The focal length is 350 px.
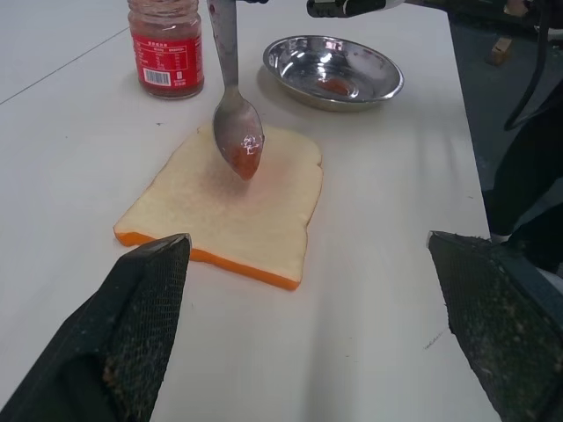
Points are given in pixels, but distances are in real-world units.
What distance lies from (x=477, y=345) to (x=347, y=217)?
161 millimetres

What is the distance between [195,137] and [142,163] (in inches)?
1.68

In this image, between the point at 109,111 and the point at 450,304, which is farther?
the point at 109,111

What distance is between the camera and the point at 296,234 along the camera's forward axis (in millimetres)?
207

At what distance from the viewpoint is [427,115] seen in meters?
0.340

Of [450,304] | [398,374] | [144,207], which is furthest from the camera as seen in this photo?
[144,207]

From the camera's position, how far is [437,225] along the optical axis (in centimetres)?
23.9

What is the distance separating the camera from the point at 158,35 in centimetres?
26.5

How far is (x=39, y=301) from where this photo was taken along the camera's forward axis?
0.176m

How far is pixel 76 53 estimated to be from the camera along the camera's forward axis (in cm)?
35.5

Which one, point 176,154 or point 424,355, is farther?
point 176,154

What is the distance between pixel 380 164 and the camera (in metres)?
0.279

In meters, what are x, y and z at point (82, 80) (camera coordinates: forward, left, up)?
(0.320, 0.184, 0.125)

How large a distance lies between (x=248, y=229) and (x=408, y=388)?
0.384ft

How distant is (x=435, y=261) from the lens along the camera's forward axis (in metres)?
0.097

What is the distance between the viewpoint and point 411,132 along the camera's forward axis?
0.316m

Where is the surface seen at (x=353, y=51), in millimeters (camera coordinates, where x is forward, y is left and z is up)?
(375, -78, 177)

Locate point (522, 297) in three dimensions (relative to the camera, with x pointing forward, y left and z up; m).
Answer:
(0.063, -0.044, -0.015)

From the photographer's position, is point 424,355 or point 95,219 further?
point 95,219

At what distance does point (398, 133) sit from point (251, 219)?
0.177 metres

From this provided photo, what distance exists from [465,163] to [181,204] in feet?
0.769

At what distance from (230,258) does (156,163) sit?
0.106 meters

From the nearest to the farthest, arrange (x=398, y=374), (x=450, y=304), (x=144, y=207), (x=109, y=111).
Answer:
(x=450, y=304), (x=398, y=374), (x=144, y=207), (x=109, y=111)
